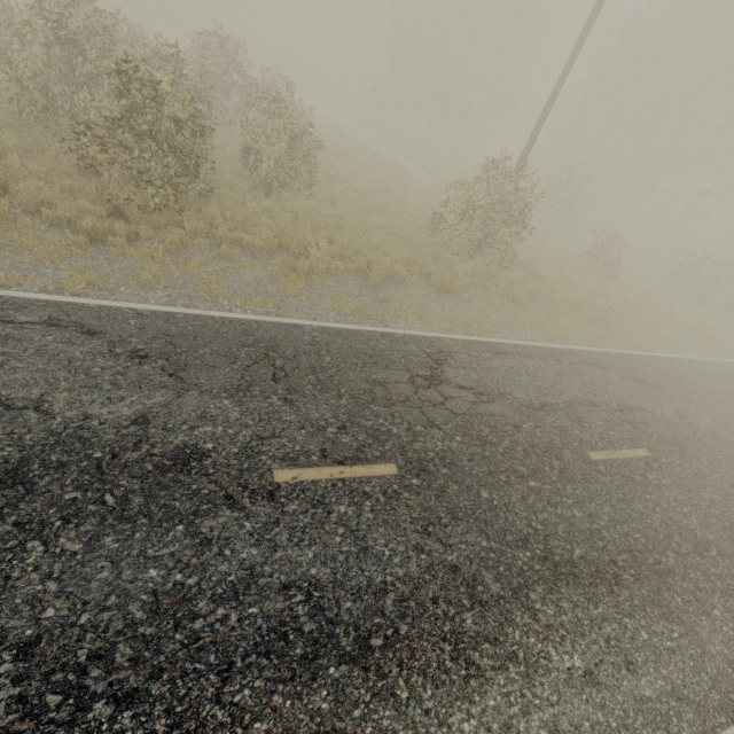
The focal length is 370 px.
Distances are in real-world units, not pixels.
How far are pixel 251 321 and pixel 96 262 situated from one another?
11.2ft

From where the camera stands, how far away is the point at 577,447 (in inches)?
277

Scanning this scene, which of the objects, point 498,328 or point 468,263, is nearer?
point 498,328

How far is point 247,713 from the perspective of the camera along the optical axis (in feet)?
10.2

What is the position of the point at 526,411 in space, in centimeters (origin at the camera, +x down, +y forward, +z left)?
(90, 745, -325)

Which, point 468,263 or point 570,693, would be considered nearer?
point 570,693

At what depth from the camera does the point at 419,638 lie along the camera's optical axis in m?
3.91

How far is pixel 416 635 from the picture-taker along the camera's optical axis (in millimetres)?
3914

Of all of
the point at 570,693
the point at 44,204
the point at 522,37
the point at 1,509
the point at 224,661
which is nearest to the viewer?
the point at 224,661

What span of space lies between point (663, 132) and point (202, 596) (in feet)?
114

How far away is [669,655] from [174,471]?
6.55 meters

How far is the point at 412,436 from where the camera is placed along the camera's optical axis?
598 centimetres

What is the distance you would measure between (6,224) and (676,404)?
1589 centimetres

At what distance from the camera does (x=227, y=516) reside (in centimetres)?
420

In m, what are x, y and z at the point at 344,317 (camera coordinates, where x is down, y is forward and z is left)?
(-1.15, 8.48, 0.52)

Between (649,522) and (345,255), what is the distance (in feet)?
31.6

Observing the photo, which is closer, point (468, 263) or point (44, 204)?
point (44, 204)

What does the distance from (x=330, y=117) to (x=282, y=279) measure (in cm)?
2939

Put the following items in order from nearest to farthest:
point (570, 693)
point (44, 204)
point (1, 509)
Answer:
point (1, 509) → point (570, 693) → point (44, 204)

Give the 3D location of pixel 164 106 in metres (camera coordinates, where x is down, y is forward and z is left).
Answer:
(-6.55, 9.22, 5.08)

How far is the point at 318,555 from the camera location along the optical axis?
4191 millimetres

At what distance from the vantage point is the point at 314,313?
324 inches

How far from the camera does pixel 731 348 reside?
1548 centimetres
